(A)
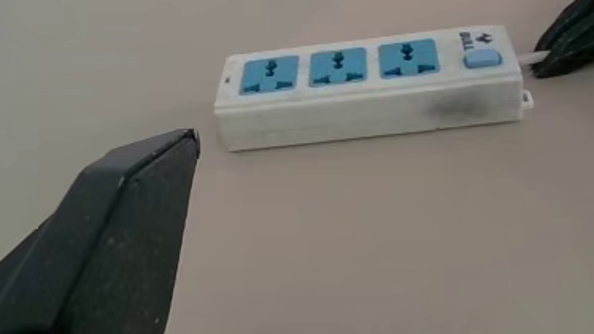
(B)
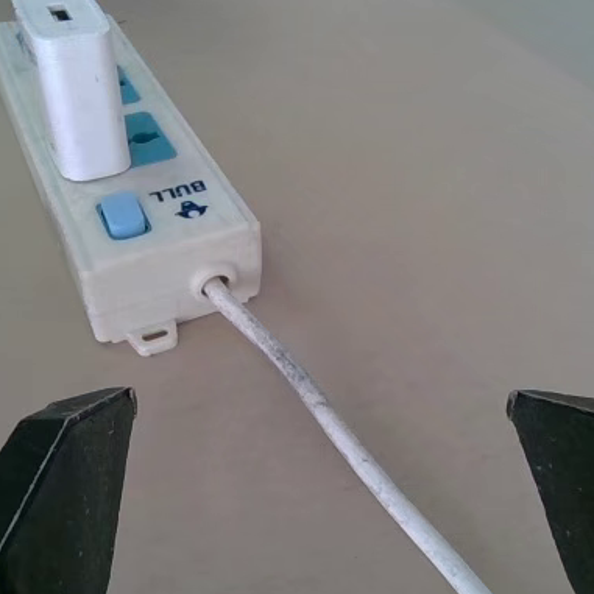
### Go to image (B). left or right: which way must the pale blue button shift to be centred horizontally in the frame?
Right.

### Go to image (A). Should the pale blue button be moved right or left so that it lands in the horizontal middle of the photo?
Left.

